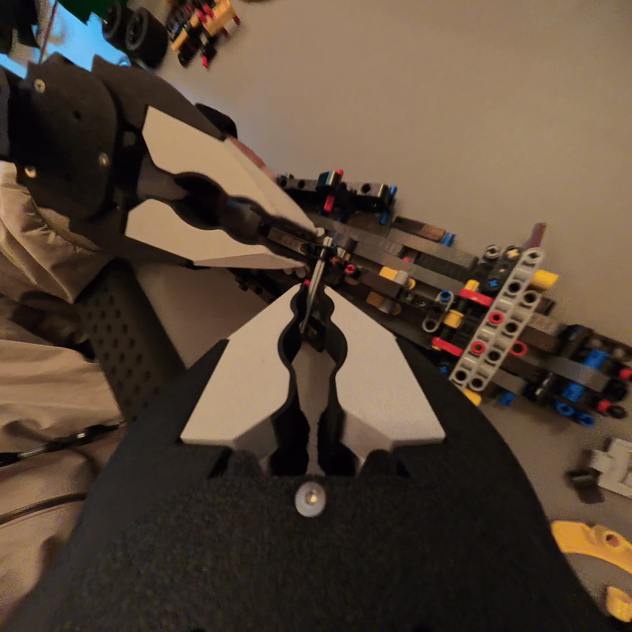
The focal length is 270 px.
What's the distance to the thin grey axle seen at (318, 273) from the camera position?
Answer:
The distance from the camera to the thin grey axle seen at (318, 273) is 5.7 inches.
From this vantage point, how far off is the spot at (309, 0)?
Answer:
The spot at (309, 0) is at a depth of 8.1 inches.
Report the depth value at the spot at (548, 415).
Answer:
In this image, the depth of the spot at (548, 415) is roughly 5.3 inches.
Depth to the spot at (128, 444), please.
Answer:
The image puts the spot at (128, 444) at a depth of 2.5 inches.
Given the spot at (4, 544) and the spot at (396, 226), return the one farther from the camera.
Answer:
Of the pair the spot at (4, 544) and the spot at (396, 226), the one farther out is the spot at (4, 544).
